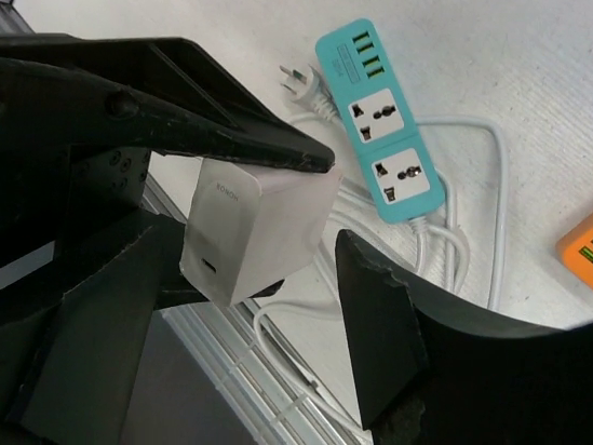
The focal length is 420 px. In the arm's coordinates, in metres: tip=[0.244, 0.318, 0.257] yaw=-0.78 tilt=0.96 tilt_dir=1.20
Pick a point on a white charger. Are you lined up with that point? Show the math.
White charger: at (257, 218)
Spot straight below the gripper: (248, 239)
Offset right in the image ≈ 0.007 m
Offset up in the image ≈ 0.008 m
Image right, in the arm's axes = (cos(yaw), sin(yaw)) = (cos(-0.78), sin(-0.78)) = (0.711, -0.703)
Image up, in the arm's axes = (-sin(yaw), cos(yaw)) = (0.703, 0.711)
Move = offset right × image right + offset up × image up = 0.007 × (0.711, -0.703) + 0.008 × (0.703, 0.711) = (0.011, 0.001) m
New position = tip + move = (0.244, 0.318) + (0.011, 0.001) = (0.255, 0.319) m
Length of the move = √(0.011² + 0.001²) = 0.011 m
Lined up (within 0.02 m)? 0.011 < 0.02, so yes
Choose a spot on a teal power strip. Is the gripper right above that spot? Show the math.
Teal power strip: at (401, 177)
Spot straight below the gripper: (248, 239)
Offset right in the image ≈ 0.011 m
Offset up in the image ≈ 0.022 m
Image right, in the arm's axes = (cos(yaw), sin(yaw)) = (cos(-0.78), sin(-0.78)) = (0.711, -0.703)
Image up, in the arm's axes = (-sin(yaw), cos(yaw)) = (0.703, 0.711)
Move = offset right × image right + offset up × image up = 0.011 × (0.711, -0.703) + 0.022 × (0.703, 0.711) = (0.023, 0.008) m
New position = tip + move = (0.244, 0.318) + (0.023, 0.008) = (0.267, 0.326) m
Length of the move = √(0.023² + 0.008²) = 0.024 m
Lined up (within 0.02 m)? 0.024 ≥ 0.02, so no
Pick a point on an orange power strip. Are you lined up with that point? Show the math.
Orange power strip: at (583, 250)
Spot straight below the gripper: (248, 239)
Offset right in the image ≈ 0.124 m
Offset up in the image ≈ -0.025 m
Image right, in the arm's axes = (cos(yaw), sin(yaw)) = (cos(-0.78), sin(-0.78)) = (0.711, -0.703)
Image up, in the arm's axes = (-sin(yaw), cos(yaw)) = (0.703, 0.711)
Move = offset right × image right + offset up × image up = 0.124 × (0.711, -0.703) + (-0.025) × (0.703, 0.711) = (0.071, -0.105) m
New position = tip + move = (0.244, 0.318) + (0.071, -0.105) = (0.315, 0.213) m
Length of the move = √(0.071² + (-0.105)²) = 0.127 m
Lined up (within 0.02 m)? 0.127 ≥ 0.02, so no
